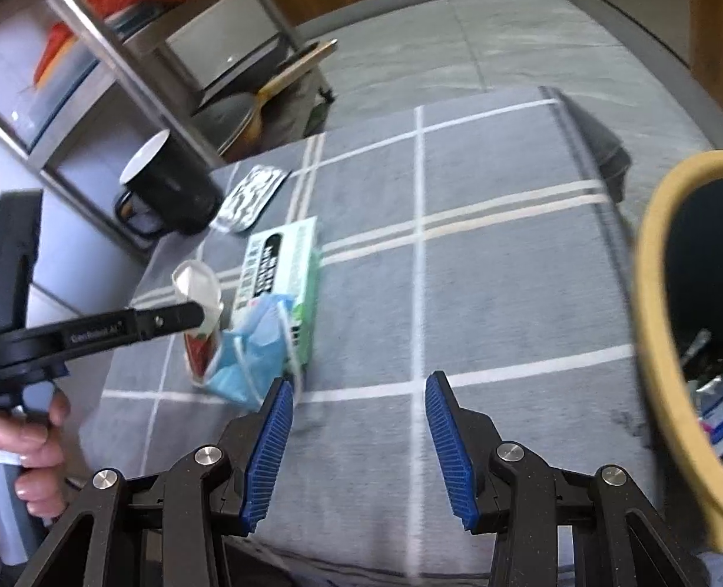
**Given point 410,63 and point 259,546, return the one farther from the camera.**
point 410,63

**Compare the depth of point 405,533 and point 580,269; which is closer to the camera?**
point 405,533

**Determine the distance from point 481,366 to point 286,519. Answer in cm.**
15.5

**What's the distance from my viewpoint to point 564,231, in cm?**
21.4

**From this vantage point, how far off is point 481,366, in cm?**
19.9

